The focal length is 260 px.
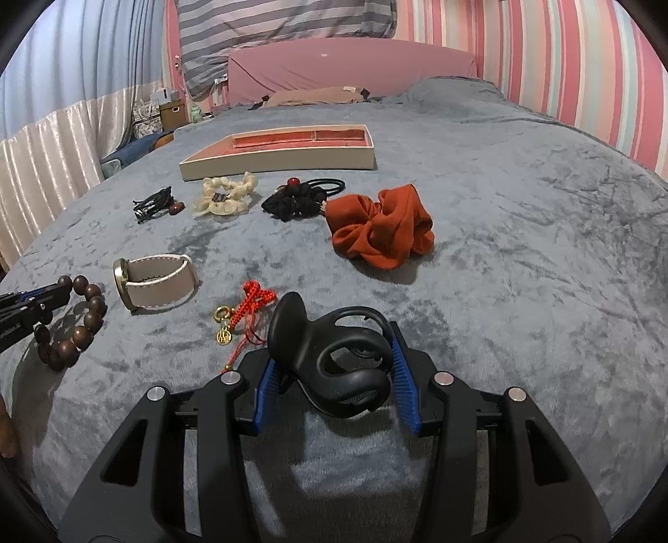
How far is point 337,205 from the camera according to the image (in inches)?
7.85

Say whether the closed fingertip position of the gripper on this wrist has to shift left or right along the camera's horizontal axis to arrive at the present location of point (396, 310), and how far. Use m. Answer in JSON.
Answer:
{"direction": "right", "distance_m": 0.040}

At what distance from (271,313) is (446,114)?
3.628 feet

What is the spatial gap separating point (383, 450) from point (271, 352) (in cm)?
7.2

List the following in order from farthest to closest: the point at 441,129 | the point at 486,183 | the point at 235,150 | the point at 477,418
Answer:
the point at 441,129, the point at 235,150, the point at 486,183, the point at 477,418

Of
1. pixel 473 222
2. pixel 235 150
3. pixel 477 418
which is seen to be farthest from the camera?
pixel 235 150

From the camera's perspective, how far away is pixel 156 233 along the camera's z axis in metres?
0.250

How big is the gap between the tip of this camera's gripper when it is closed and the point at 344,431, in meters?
0.049

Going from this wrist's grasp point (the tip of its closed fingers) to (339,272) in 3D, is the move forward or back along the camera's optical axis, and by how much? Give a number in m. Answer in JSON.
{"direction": "forward", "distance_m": 0.063}

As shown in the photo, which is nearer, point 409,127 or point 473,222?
point 473,222

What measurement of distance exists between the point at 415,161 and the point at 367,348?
1.335ft

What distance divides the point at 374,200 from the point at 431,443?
0.802 feet

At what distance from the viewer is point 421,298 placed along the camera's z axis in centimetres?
17.0

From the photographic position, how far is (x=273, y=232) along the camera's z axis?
0.749ft

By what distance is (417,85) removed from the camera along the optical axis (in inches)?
52.96

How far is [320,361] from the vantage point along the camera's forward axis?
0.086 meters

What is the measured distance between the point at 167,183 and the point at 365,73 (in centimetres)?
177.2

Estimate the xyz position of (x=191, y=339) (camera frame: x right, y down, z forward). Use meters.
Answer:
(-0.090, 0.046, 0.140)

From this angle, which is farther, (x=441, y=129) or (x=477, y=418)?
(x=441, y=129)

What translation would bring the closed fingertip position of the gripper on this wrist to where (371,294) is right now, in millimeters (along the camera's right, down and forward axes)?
(25, -17, 46)

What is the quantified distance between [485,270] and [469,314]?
0.057 m

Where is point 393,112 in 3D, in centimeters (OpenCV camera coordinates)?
(27.2, -69.9, 100.4)

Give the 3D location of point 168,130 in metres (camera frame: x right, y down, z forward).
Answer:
(-1.395, -1.137, 1.625)

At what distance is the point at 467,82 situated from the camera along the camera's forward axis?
1.248 m

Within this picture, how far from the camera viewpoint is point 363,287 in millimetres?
180

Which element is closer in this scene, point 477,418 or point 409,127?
point 477,418

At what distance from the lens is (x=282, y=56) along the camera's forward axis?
4.785ft
